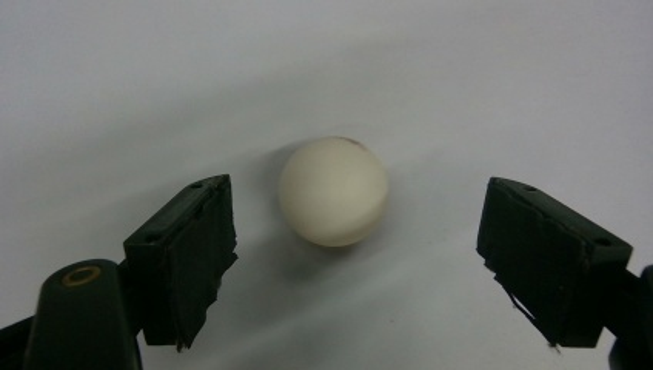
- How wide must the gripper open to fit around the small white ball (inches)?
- approximately 1.5 inches
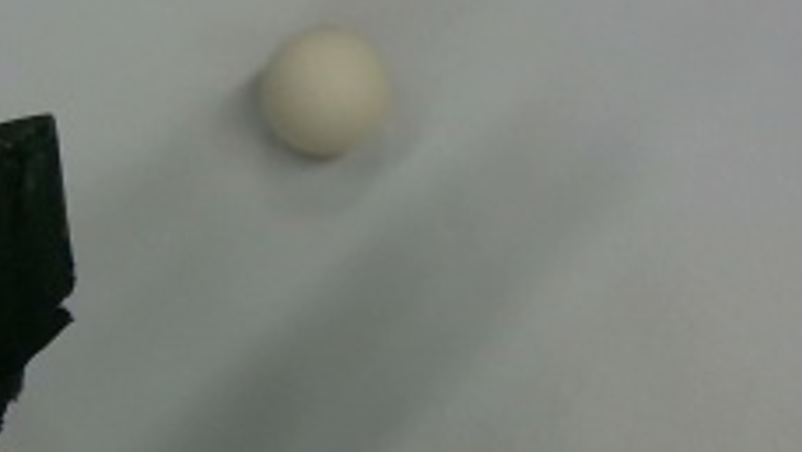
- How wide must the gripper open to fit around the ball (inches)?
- approximately 1.7 inches
